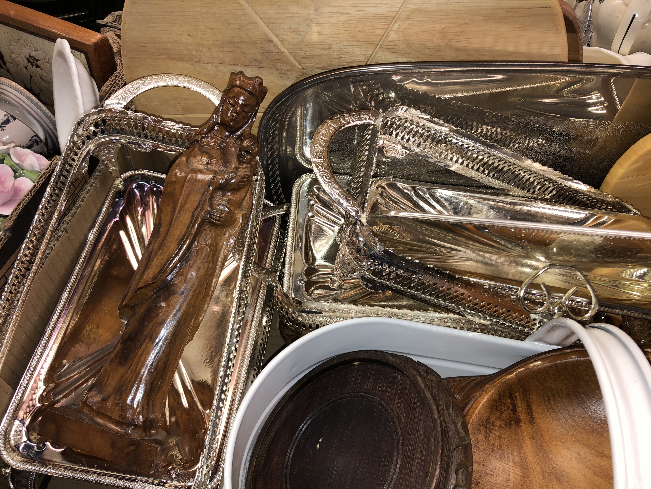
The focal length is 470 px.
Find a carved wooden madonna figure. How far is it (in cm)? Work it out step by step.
Location: (168, 289)
Edge pixels: (103, 456), (256, 77)
Span in the image = √((256 - 103)² + (456 - 77)²) = 409 px
Physical span ≈ 34.1 cm
Depth = focal length · physical span / span in the image = 470 · 34.1 / 409 = 39.2 cm
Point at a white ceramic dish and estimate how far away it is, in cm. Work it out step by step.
Location: (70, 90)
Edge pixels: (62, 150), (64, 39)
Span in the image = √((64 - 62)² + (150 - 39)²) = 111 px
Physical span ≈ 12.8 cm
Depth = focal length · physical span / span in the image = 470 · 12.8 / 111 = 54.2 cm
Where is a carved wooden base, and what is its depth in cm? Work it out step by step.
Location: (106, 440)
Edge pixels: (39, 422), (171, 458)
Span in the image = √((171 - 39)² + (458 - 422)²) = 137 px
Physical span ≈ 12.0 cm
Depth = focal length · physical span / span in the image = 470 · 12.0 / 137 = 41.2 cm
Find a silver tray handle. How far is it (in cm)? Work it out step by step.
Location: (160, 82)
Edge pixels: (104, 102), (220, 90)
Span in the image = √((220 - 104)² + (102 - 90)²) = 117 px
Physical span ≈ 12.4 cm
Depth = focal length · physical span / span in the image = 470 · 12.4 / 117 = 49.8 cm
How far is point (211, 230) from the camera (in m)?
0.407
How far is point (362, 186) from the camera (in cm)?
48.5
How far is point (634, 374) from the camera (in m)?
0.255
